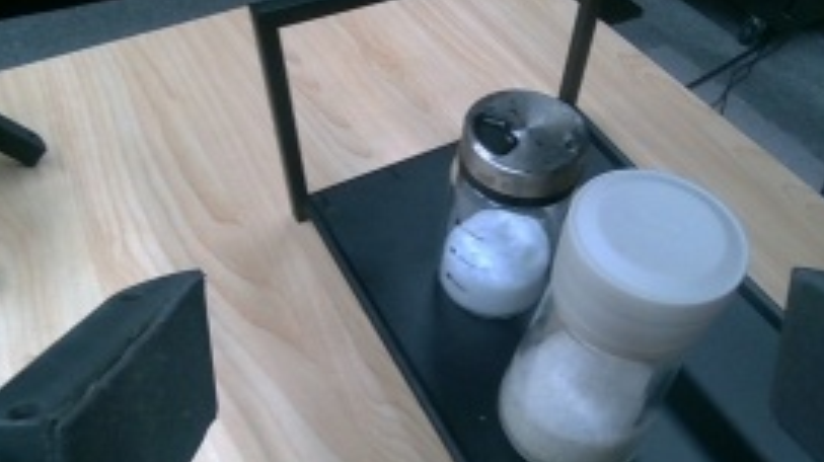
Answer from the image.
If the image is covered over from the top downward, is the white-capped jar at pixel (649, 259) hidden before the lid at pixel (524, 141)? No.
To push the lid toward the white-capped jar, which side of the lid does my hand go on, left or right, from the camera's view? Left.
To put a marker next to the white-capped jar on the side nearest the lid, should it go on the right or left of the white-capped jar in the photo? Left.
